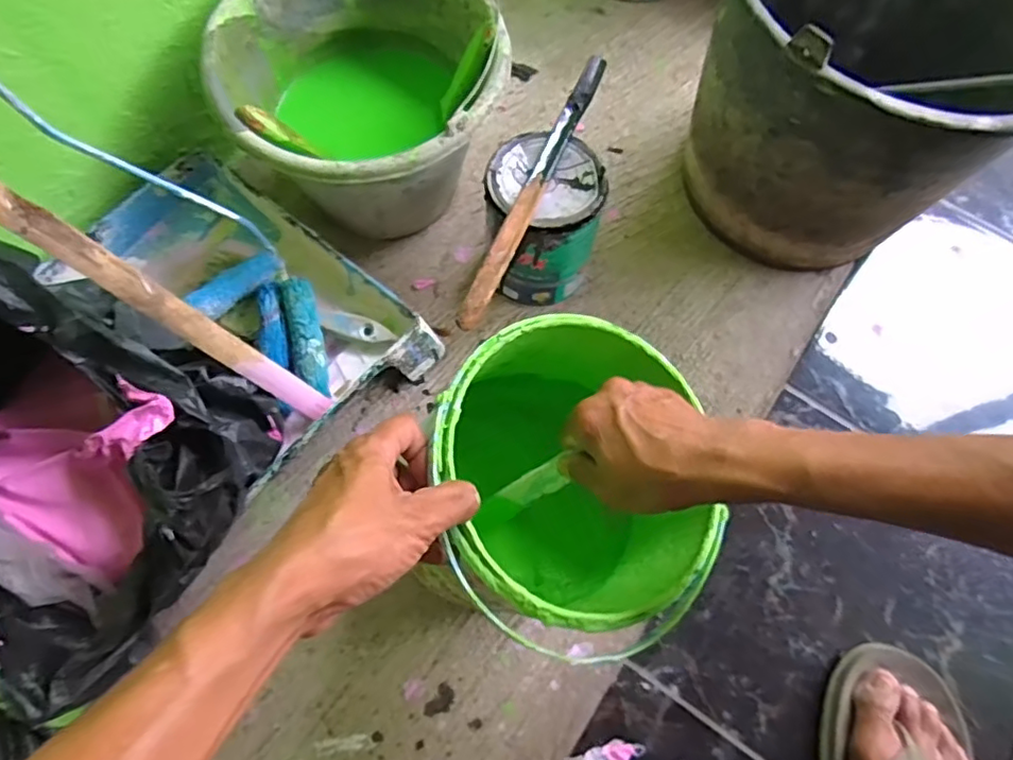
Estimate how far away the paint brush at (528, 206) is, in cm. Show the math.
Edges: (599, 56), (462, 330)
Physical span across the line of sight ≈ 25.6 cm
Span in the image = √((599 − 462)² + (330 − 56)²) = 306 px
Focal length ≈ 630 px
Depth = focal length × physical span ÷ span in the image = 630 × 25.6 ÷ 306 = 52.7 cm
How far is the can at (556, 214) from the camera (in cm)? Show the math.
Edges: (545, 131), (545, 306)
Physical span across the line of sight ≈ 16.6 cm
Span in the image = 306 − 131 = 175 px
Depth = focal length × physical span ÷ span in the image = 630 × 16.6 ÷ 175 = 59.8 cm
